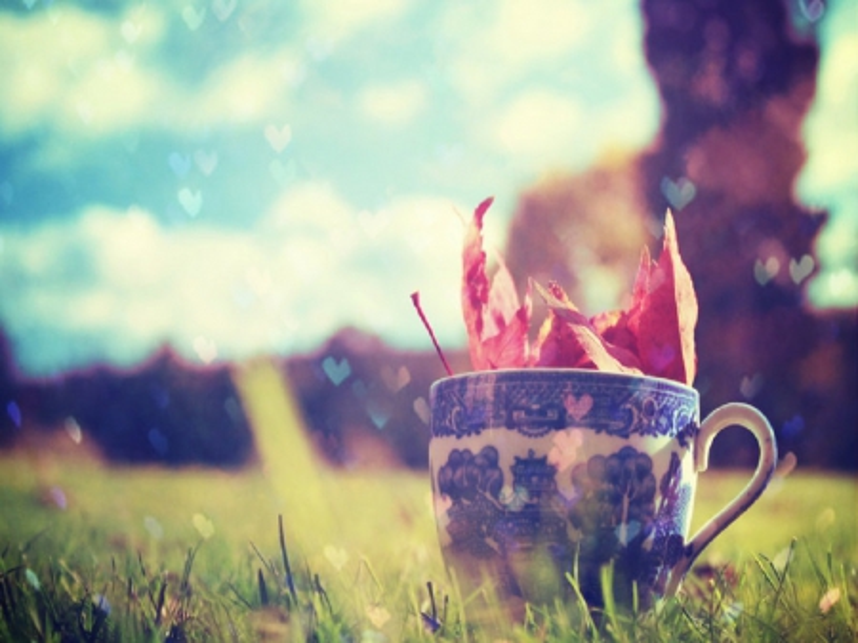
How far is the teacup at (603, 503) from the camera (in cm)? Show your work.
Edges: (428, 460), (777, 460)
Actual span ≈ 9.8 cm
Span in the image = 777 − 428 = 349 px
Focal length ≈ 1090 px
Depth = focal length × actual span ÷ span in the image = 1090 × 9.8 ÷ 349 = 30.6 cm
